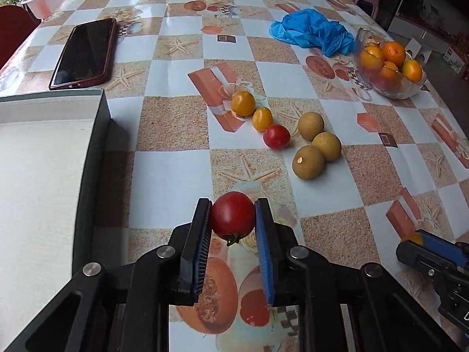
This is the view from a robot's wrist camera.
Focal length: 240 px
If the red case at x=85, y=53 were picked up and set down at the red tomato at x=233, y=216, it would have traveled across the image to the right.
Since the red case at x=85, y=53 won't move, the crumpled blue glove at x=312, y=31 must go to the left in the image to meet it.
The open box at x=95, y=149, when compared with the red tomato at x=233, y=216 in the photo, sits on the left.
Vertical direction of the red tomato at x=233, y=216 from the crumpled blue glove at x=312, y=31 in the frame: down
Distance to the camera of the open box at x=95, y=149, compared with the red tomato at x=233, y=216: farther.
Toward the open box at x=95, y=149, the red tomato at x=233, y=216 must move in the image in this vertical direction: up.
